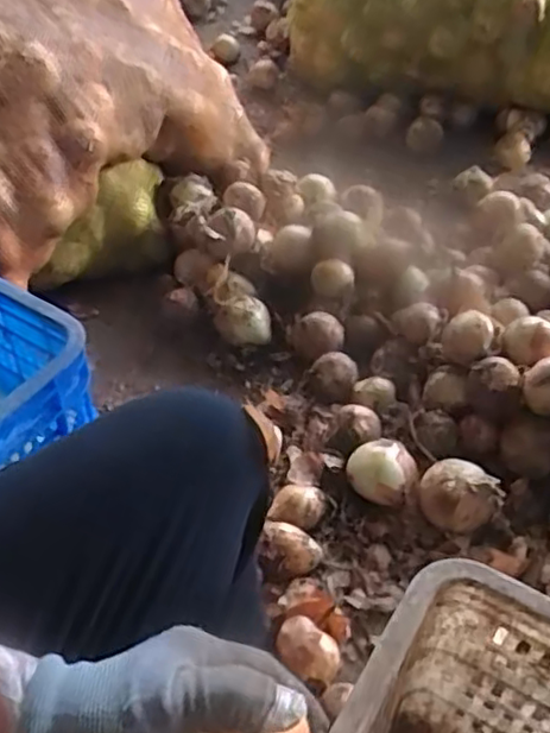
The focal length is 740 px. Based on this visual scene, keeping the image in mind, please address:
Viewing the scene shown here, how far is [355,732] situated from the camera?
0.44 m

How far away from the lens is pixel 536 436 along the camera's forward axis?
0.91 meters

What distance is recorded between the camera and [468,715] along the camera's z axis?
0.65 metres

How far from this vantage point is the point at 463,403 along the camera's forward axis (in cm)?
95.7

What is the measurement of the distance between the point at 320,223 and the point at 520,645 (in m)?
0.76

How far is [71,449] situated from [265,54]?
163.4 cm

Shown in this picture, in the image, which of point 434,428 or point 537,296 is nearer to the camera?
point 434,428

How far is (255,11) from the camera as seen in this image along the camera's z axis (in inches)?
78.47

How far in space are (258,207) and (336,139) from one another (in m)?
0.49

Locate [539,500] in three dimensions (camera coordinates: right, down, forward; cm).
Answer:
(32.3, 16.4, 91.1)

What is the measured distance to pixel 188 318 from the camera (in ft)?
3.66

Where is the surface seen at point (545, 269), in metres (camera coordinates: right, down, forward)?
(0.415, -0.149, 1.152)

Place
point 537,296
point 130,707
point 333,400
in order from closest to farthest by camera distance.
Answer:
point 130,707, point 333,400, point 537,296

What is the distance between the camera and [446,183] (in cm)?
147.6

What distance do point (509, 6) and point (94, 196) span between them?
0.92 metres

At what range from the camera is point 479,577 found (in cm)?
50.7

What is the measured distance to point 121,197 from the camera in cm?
114.9

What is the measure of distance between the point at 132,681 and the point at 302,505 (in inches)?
20.28

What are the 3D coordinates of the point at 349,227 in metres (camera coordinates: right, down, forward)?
(0.113, -0.209, 1.132)

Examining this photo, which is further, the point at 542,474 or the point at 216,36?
the point at 216,36

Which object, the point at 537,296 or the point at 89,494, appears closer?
the point at 89,494

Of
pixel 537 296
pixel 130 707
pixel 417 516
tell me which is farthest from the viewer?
pixel 537 296

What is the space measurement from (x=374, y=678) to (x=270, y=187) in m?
0.95
